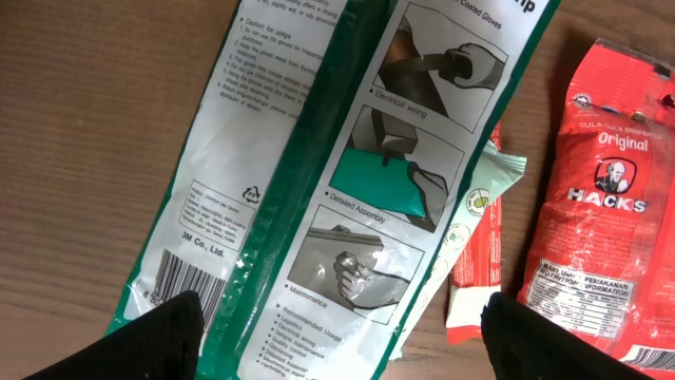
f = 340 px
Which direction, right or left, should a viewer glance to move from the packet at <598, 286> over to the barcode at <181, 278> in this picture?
left
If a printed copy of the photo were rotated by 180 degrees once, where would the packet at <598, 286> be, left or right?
left
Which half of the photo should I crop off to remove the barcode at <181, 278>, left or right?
left
